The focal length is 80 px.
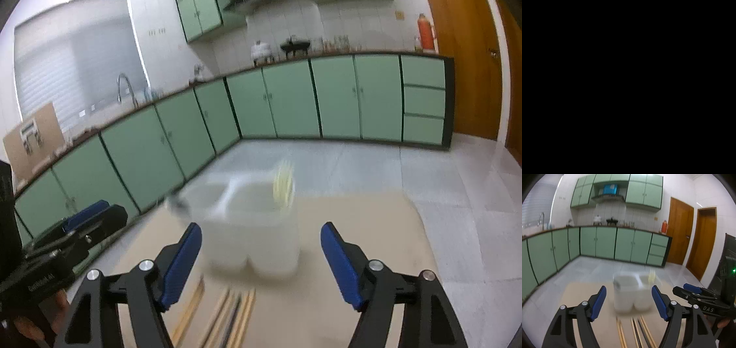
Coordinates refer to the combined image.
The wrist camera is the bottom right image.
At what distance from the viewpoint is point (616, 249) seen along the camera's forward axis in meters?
1.754

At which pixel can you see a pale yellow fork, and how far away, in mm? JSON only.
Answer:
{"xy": [651, 276], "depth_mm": 288}

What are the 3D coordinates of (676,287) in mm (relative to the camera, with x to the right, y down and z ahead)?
(101, 49, 149)

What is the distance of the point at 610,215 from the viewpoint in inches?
74.30

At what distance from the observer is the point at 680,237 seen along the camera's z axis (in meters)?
2.016

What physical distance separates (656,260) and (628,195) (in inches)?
64.08

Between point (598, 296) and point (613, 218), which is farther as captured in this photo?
point (613, 218)

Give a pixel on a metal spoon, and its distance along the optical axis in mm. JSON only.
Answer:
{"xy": [617, 285], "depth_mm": 211}

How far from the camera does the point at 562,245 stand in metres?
1.134

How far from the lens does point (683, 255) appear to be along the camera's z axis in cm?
223.1

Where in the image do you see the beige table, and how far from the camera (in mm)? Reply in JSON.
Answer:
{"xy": [582, 294], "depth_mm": 289}

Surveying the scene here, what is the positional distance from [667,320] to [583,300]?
0.309m

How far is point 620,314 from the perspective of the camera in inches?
9.73

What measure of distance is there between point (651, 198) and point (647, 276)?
183.2cm

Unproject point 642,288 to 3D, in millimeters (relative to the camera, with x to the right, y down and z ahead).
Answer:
(37, 65, 216)

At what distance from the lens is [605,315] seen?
0.767ft

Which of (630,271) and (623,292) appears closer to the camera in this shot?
(623,292)

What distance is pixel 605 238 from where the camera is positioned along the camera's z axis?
65.33 inches

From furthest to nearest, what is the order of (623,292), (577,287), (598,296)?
(577,287)
(623,292)
(598,296)

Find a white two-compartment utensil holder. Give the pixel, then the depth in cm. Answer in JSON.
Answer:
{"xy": [631, 291], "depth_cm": 21.2}

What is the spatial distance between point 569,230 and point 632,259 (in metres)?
1.532
